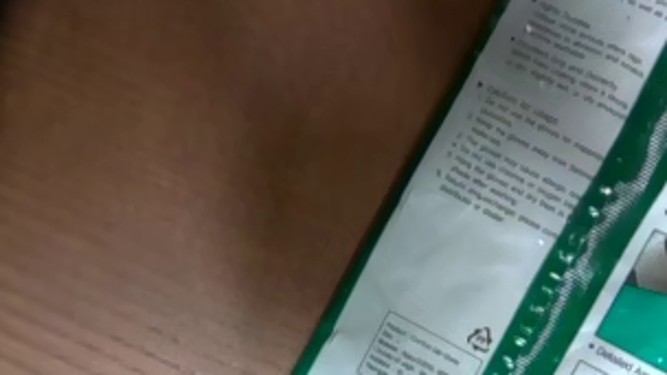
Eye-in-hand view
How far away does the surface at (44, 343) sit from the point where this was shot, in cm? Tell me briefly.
The estimated depth of the surface at (44, 343) from the camera is 22.5 cm.
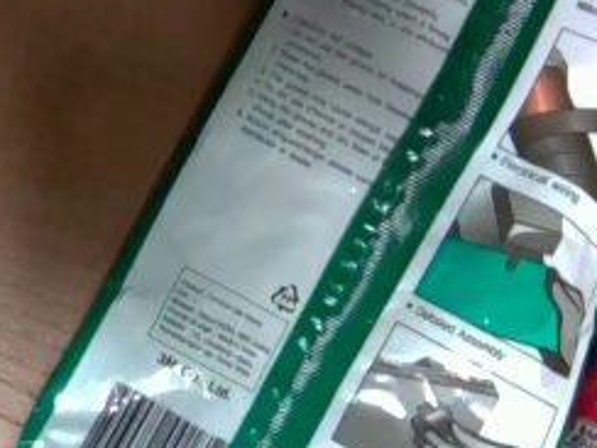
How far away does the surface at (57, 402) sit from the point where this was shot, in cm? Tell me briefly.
The estimated depth of the surface at (57, 402) from the camera is 21.7 cm.
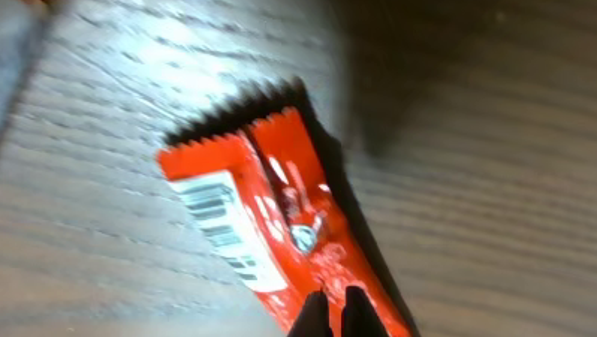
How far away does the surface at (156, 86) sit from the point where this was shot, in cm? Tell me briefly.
The estimated depth of the surface at (156, 86) from the camera is 9.9 cm.
